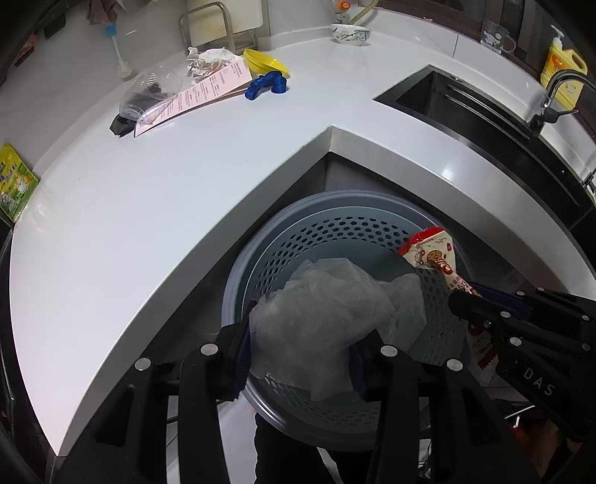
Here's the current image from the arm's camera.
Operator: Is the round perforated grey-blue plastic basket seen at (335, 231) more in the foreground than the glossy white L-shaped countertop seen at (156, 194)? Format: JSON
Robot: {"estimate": false}
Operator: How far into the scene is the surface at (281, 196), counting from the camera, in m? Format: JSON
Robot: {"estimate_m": 0.225}
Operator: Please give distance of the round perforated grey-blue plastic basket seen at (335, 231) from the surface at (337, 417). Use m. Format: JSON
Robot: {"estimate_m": 0.224}
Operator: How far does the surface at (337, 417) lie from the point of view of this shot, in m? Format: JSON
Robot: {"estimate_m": 0.189}
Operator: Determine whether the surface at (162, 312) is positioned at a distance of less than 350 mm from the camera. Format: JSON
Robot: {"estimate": true}
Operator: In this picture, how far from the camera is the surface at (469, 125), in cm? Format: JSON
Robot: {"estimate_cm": 40.7}
